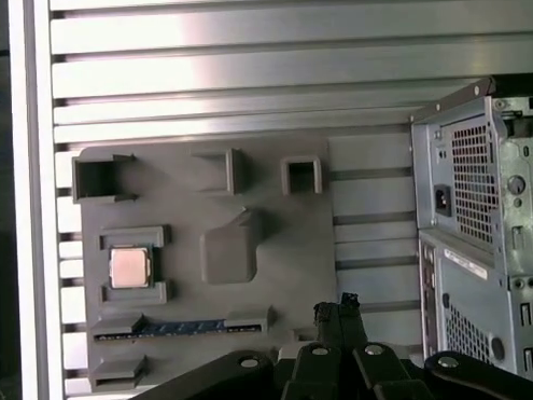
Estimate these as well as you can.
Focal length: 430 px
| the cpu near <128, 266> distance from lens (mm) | 355 |
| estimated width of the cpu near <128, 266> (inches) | 1.3 |
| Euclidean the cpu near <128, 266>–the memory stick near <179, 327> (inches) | 2.6 |
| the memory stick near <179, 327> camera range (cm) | 35.7 |
